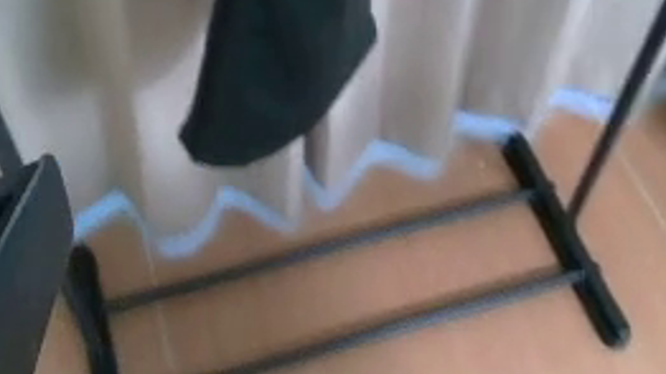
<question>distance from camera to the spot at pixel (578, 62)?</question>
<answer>Approximately 1478 millimetres.</answer>
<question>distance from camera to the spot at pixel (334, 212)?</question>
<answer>Approximately 1435 millimetres.</answer>
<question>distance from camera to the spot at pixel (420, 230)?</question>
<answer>Approximately 1417 millimetres.</answer>
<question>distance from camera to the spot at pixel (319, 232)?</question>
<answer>Approximately 1413 millimetres.</answer>
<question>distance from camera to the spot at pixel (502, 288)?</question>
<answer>Approximately 1345 millimetres.</answer>
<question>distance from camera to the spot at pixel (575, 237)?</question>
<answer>Approximately 1370 millimetres.</answer>
